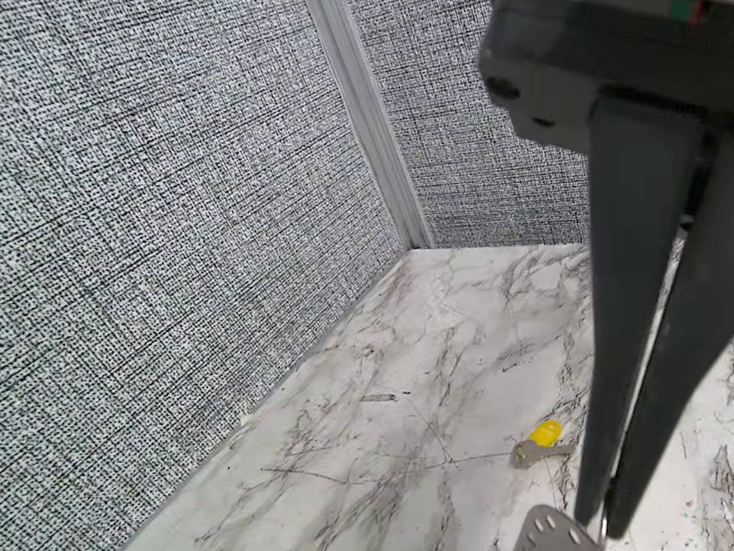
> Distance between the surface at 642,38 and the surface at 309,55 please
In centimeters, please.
approximately 72.8 centimeters
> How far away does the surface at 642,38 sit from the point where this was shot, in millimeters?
approximately 89 millimeters
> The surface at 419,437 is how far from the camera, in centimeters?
approximately 49.1 centimeters
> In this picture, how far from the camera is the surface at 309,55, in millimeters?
approximately 771 millimeters
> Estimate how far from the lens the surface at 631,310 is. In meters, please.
approximately 0.091 meters
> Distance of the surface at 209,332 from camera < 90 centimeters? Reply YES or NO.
YES
